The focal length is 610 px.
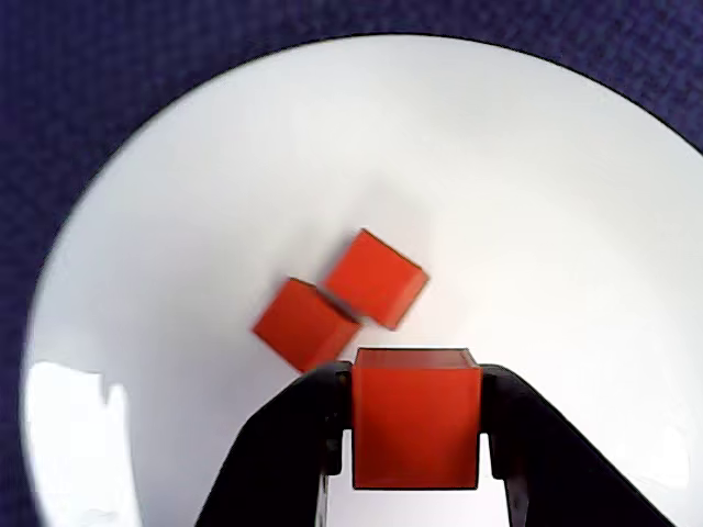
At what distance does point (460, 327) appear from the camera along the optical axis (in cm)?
20.1

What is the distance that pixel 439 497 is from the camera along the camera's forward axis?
0.197 meters

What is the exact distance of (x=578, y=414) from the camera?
7.66 inches
